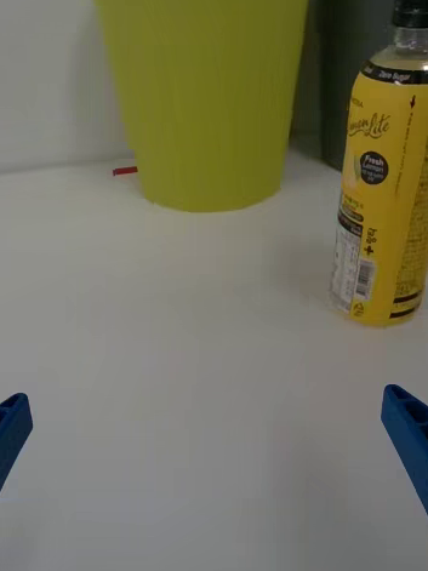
Which is the far one, the surface at (230, 195) or the surface at (193, 102)?
1: the surface at (193, 102) 2: the surface at (230, 195)
=> 2
How far from the surface at (187, 27) is the surface at (258, 142)?
1: 271 mm 2: 121 mm 3: 405 mm 4: 181 mm
=> 2
Camera-wise, the surface at (187, 27) or the surface at (258, 142), which is closer?
1: the surface at (258, 142) 2: the surface at (187, 27)
=> 2
Depth reading at the surface at (61, 200)?
1: 331 mm 2: 505 mm
=> 2
So how far away from us is the surface at (203, 473) in this picture?
1: 241 mm 2: 379 mm 3: 593 mm
=> 1
What's the depth of the surface at (421, 354) in this frame?
1: 598 mm 2: 303 mm
=> 2
